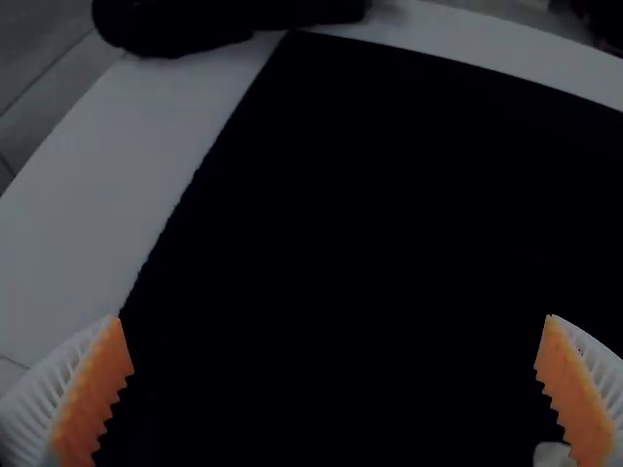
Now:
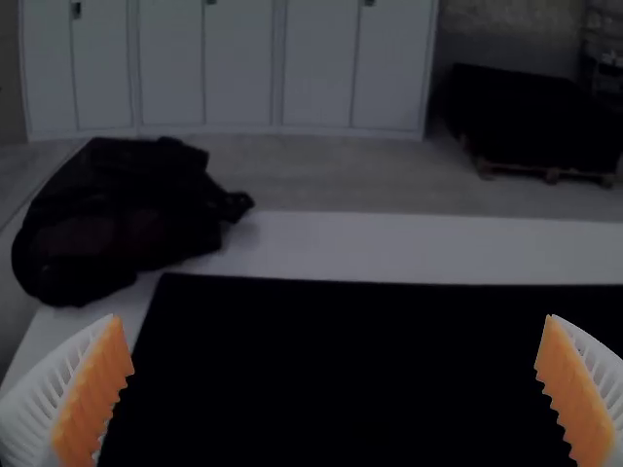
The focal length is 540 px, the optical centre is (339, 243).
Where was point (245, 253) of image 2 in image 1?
[393, 29]
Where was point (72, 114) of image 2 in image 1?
out of view
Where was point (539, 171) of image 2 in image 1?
out of view
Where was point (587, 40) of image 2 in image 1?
out of view
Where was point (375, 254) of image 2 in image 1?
[541, 62]
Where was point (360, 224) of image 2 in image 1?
[522, 32]
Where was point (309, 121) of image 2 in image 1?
out of view
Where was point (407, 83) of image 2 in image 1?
out of view
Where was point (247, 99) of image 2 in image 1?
out of view
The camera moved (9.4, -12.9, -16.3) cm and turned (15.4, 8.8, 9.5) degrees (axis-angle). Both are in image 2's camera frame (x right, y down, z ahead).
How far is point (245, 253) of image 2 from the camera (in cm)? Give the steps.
In image 1: (393, 29)
Lens distortion: too large to triangulate
Depth ≈ 96.5 cm
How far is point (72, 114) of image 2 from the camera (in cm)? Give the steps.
In image 1: out of view, so can't triangulate
Depth ≈ 325.6 cm
